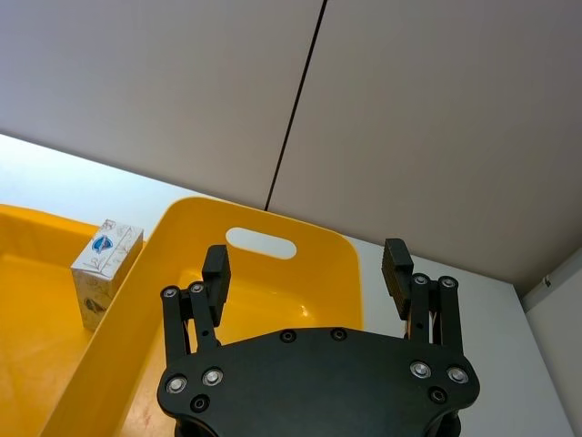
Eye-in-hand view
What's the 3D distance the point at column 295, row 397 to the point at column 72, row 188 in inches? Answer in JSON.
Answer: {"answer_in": 18.9}
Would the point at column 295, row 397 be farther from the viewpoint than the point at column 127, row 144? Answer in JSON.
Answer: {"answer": false}
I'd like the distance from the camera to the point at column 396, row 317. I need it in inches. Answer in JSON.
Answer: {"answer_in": 18.8}
